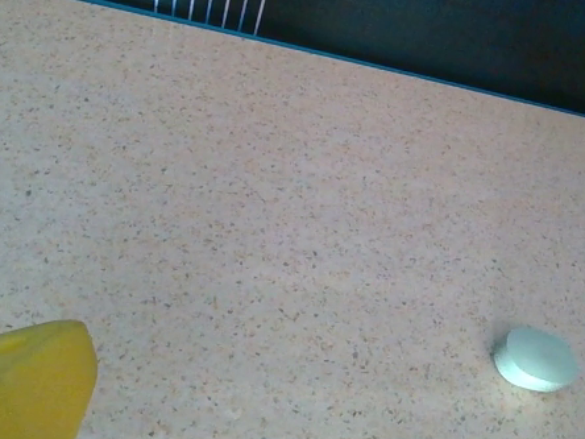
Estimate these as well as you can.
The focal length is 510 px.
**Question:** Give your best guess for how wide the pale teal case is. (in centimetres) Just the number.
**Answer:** 6.2

